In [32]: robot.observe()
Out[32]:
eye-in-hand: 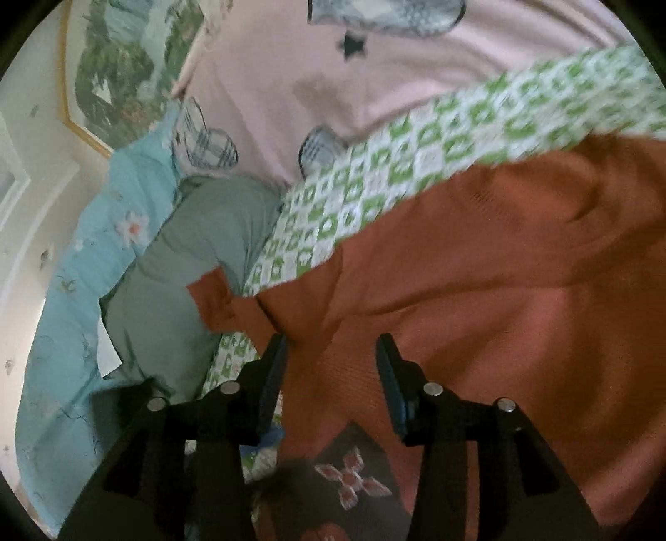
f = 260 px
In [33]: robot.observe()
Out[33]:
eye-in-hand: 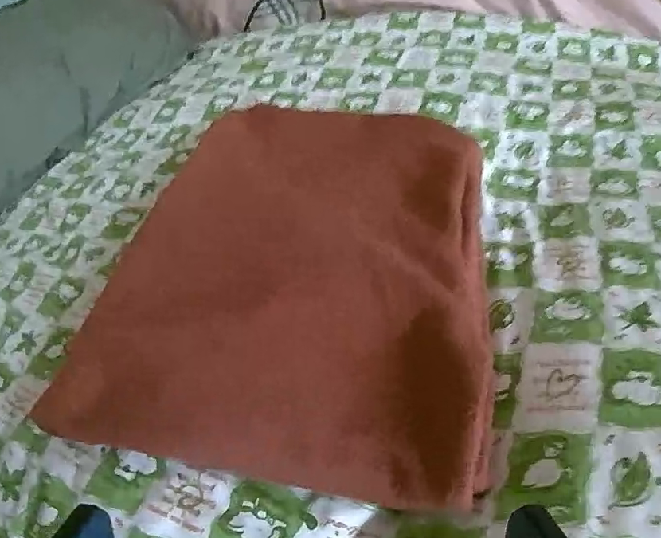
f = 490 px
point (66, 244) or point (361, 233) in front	point (361, 233)
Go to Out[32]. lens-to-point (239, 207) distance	53.6 cm
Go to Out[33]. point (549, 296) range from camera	25.6 cm
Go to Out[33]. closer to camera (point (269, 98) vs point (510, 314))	point (510, 314)
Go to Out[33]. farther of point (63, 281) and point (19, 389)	point (63, 281)
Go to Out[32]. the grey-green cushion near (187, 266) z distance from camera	47.5 cm
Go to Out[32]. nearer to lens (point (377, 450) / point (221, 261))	point (377, 450)
